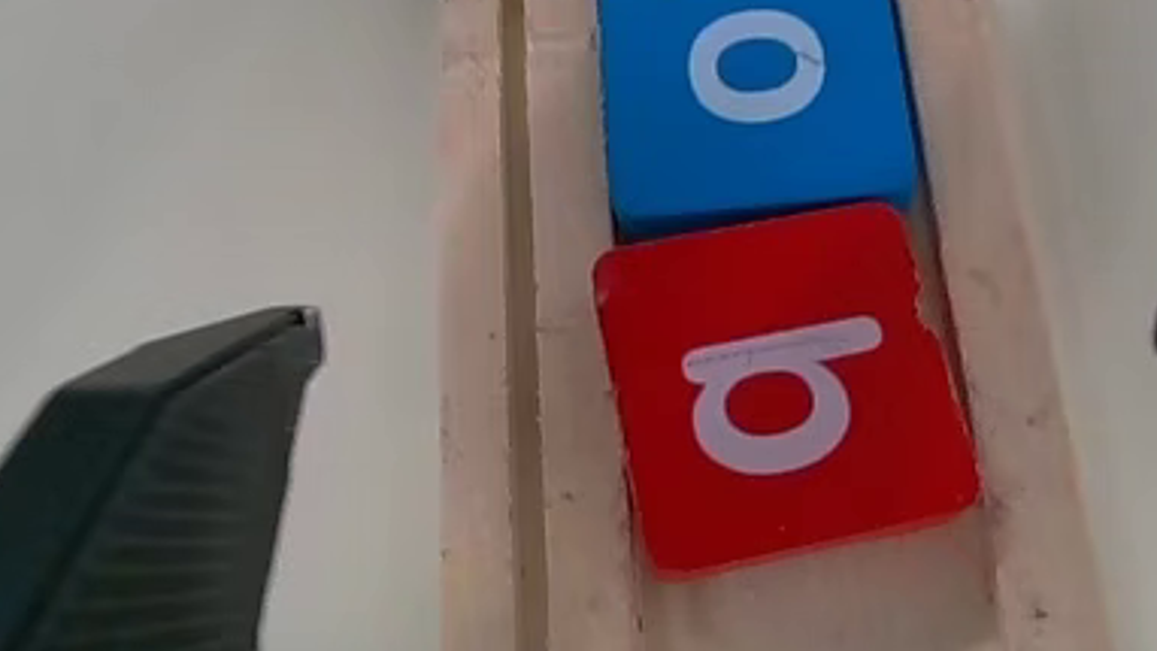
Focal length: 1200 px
Q: Which way does the red block seen at (789, 413) need to move, left or right, to be horizontally centred in the photo?
A: Left.
Q: Would the gripper, opening to 3 inches, be too small for the red block seen at (789, 413)?
A: Nope.
Q: Toward the red block seen at (789, 413), does the blue block seen at (749, 62) need to move up or down in the image?
A: Down.
